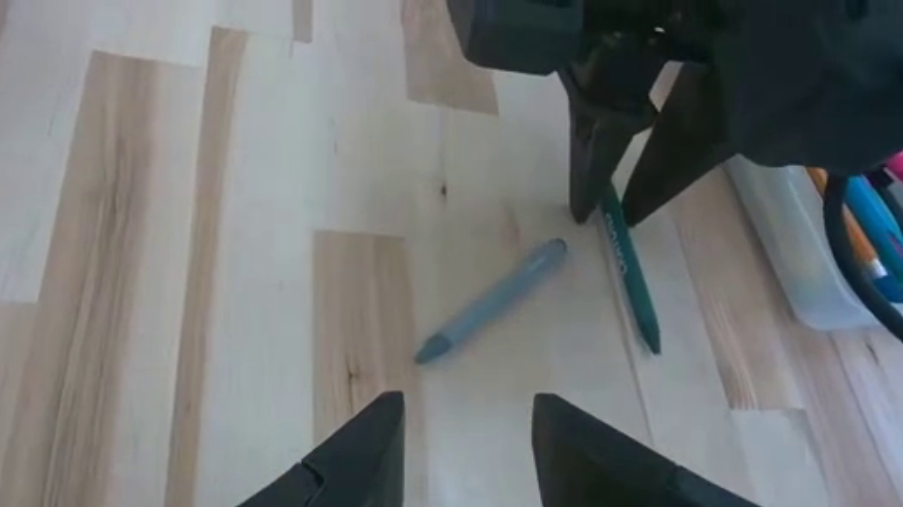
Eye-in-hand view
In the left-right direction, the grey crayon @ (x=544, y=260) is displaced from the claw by 44 mm to the right.
